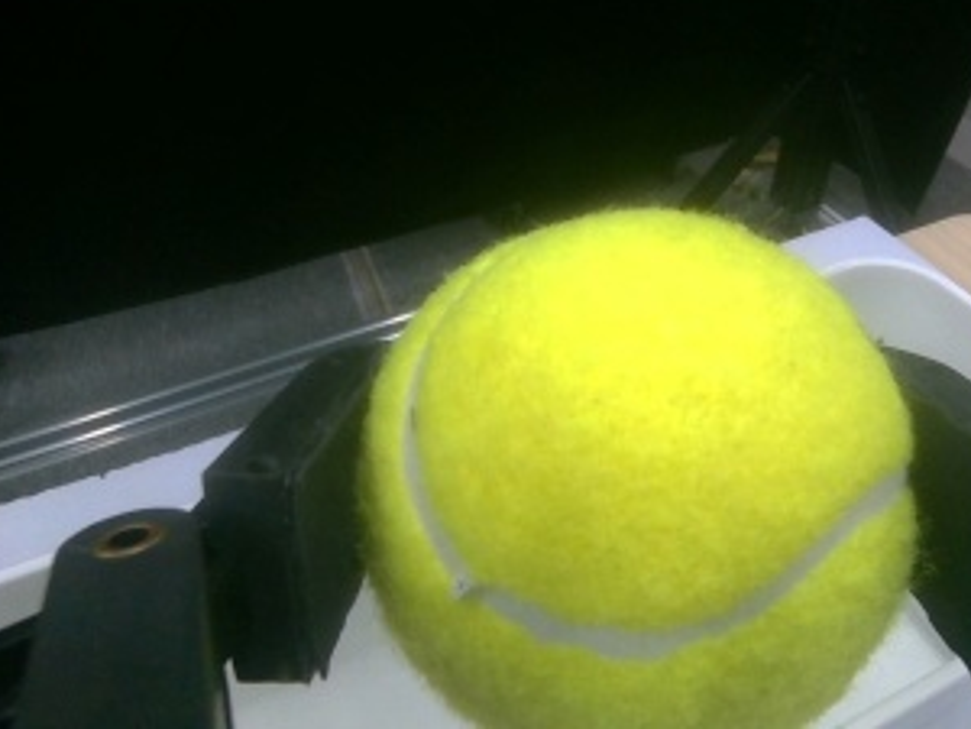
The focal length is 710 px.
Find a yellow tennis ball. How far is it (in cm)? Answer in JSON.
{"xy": [645, 471], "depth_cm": 6.7}
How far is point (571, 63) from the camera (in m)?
1.111
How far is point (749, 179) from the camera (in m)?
1.537
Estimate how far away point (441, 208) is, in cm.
122.4
